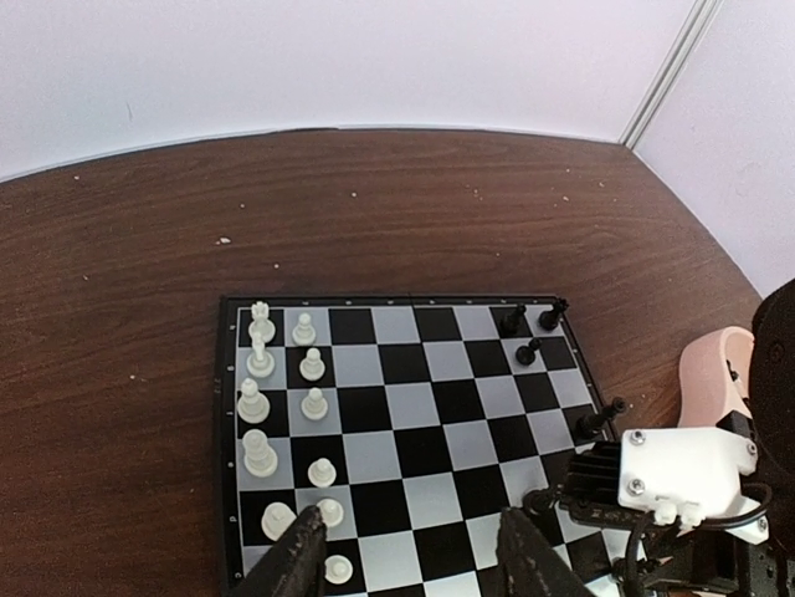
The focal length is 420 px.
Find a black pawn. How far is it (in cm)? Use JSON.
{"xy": [550, 317], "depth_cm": 33.2}
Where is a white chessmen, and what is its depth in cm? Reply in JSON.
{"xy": [252, 404], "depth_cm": 22.2}
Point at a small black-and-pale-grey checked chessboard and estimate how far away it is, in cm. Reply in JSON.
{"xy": [440, 429], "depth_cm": 25.9}
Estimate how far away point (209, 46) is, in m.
0.358
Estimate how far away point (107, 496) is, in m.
0.190
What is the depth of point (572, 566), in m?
0.217
